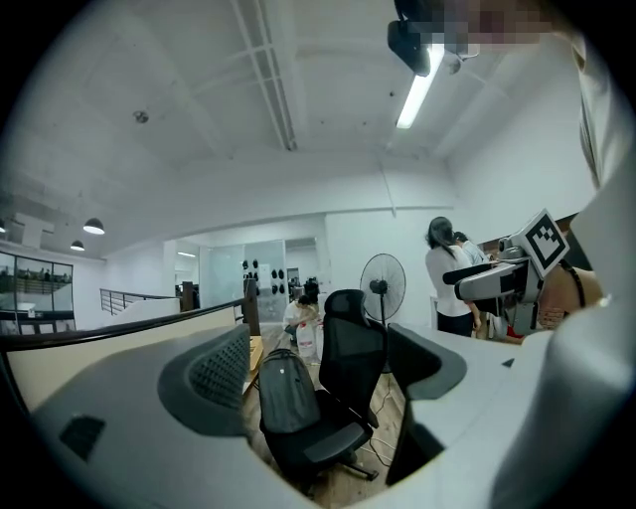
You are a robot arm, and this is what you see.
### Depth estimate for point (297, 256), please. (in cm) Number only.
716

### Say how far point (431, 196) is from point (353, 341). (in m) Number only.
2.66

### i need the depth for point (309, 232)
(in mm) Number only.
4134

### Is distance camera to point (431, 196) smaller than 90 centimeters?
no

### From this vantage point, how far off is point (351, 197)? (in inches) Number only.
85

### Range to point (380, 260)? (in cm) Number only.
176

